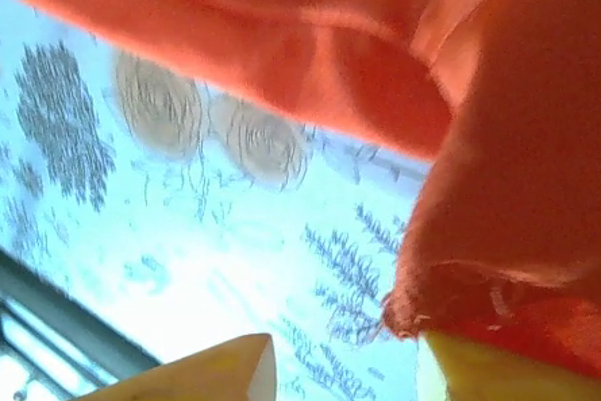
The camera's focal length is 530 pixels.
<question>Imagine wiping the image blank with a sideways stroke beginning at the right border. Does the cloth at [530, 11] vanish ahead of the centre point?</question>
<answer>Yes</answer>
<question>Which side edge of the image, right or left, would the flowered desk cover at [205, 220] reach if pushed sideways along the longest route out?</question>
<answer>Right</answer>
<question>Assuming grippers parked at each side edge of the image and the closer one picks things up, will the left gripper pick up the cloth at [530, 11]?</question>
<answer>No</answer>
